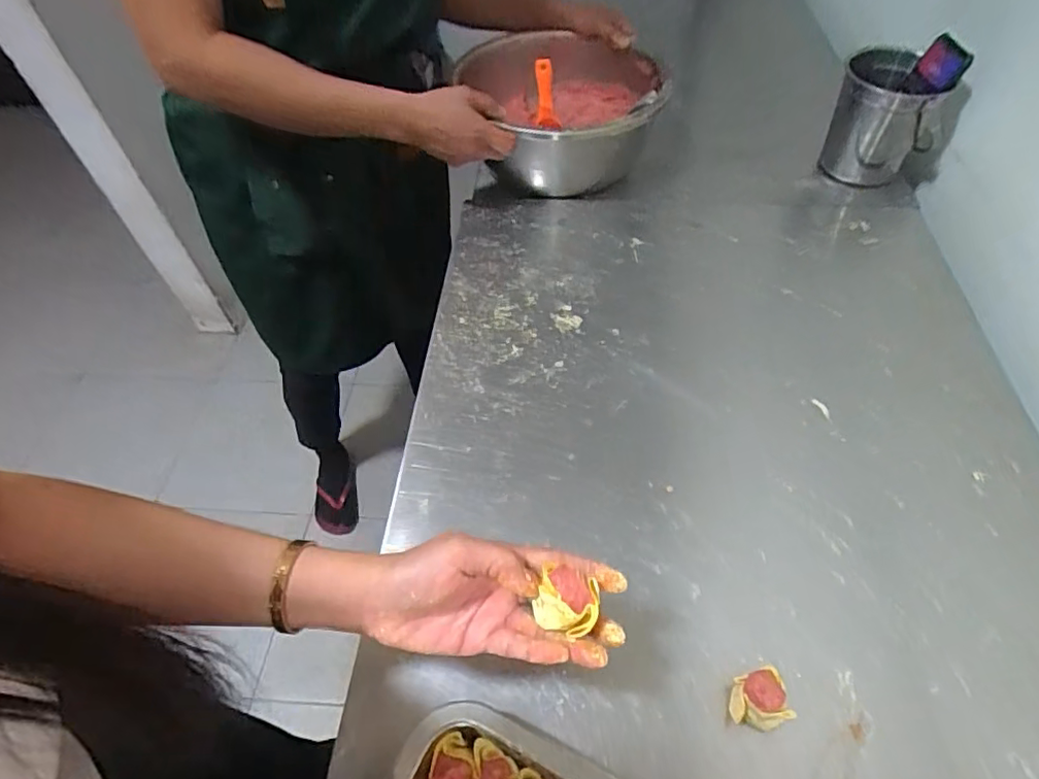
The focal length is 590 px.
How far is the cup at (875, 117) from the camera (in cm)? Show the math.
Endpoints: (907, 49), (866, 187)
Real size ≈ 19.0 cm
Size in pixels = √((907 − 866)² + (187 − 49)²) = 144 px
Depth = focal length × real size / size in pixels = 590 × 19.0 / 144 = 77.8 cm
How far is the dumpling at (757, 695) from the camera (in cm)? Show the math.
Endpoints: (726, 714), (785, 690)
Real size ≈ 4.5 cm
Size in pixels = √((785 − 726)² + (714 − 690)²) = 64 px
Depth = focal length × real size / size in pixels = 590 × 4.5 / 64 = 41.5 cm
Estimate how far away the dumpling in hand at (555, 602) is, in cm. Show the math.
Endpoints: (552, 569), (552, 632)
Real size ≈ 3.7 cm
Size in pixels = 632 − 569 = 63 px
Depth = focal length × real size / size in pixels = 590 × 3.7 / 63 = 34.7 cm
